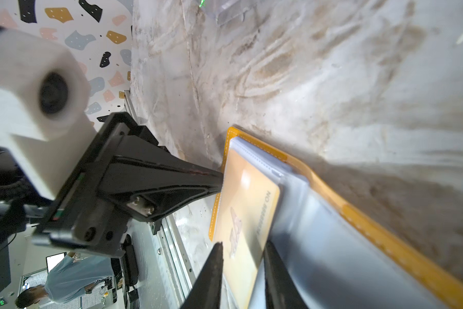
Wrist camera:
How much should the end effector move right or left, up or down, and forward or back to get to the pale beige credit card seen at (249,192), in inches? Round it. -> 0 in right, 1 in up and 1 in forward
